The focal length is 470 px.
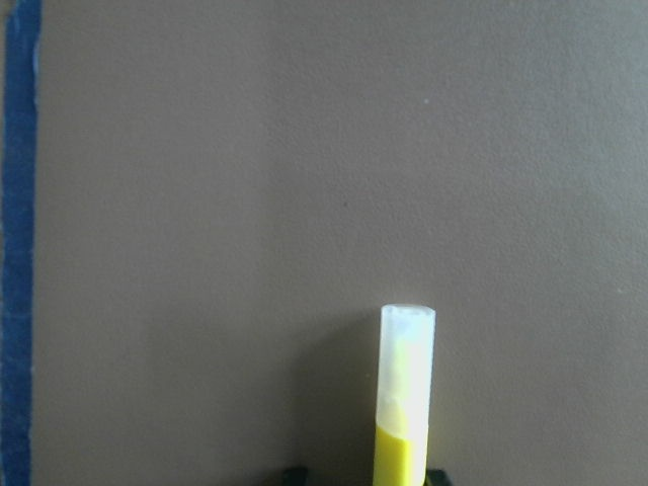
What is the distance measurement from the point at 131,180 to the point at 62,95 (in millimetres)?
31

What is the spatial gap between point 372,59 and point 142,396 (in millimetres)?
123

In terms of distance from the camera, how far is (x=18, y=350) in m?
0.14

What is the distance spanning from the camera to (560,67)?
13.7cm

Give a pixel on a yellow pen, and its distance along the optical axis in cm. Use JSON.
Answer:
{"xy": [405, 405], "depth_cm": 13.3}

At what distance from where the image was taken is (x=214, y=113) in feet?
0.45

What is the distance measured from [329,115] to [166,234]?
60mm

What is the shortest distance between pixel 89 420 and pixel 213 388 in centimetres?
4.0

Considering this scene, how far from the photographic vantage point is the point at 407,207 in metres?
0.14

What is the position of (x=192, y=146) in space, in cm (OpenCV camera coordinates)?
(-3.9, -2.8, 13.7)

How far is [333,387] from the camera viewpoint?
14.5 cm

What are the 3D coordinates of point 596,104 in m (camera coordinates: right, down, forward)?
(0.081, -0.041, 0.139)

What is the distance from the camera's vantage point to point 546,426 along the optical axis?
5.85 inches

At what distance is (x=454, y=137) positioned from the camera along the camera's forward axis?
13.9cm

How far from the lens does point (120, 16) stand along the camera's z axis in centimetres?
13.3
